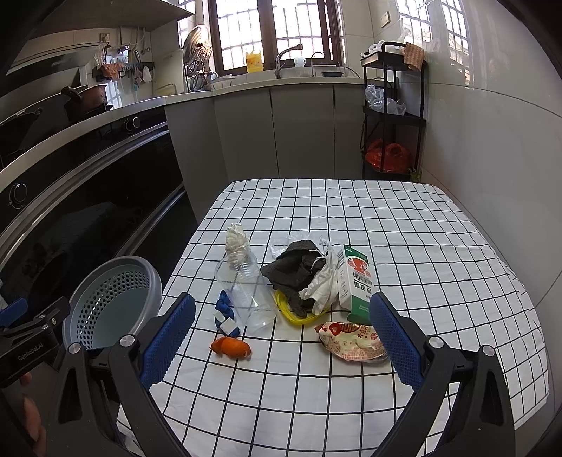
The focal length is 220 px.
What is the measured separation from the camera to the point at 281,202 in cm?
53.2

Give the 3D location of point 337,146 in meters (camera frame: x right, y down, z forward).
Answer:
(0.323, -0.551, 1.162)

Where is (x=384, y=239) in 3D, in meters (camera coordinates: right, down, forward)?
(0.200, -0.001, 0.389)

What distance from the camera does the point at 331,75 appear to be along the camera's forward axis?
1220 millimetres

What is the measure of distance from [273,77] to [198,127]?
0.853 m

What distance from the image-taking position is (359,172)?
124.0cm

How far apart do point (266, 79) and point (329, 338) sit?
5.885 feet

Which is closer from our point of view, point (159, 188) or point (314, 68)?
point (159, 188)

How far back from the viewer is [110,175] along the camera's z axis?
1.558ft

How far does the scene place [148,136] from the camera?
61.5cm

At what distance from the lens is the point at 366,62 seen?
2.300 feet

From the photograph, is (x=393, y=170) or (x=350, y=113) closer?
(x=393, y=170)

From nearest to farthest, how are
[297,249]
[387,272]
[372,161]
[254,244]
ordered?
[297,249] → [387,272] → [254,244] → [372,161]

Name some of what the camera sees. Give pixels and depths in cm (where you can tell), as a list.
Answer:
- yellow ring [301,321]
- checked worktop [351,218]: 45.3 cm

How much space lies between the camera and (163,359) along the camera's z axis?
69mm

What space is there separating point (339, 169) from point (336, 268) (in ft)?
3.664

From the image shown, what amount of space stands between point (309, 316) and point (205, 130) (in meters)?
1.128

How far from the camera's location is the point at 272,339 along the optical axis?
0.855 feet
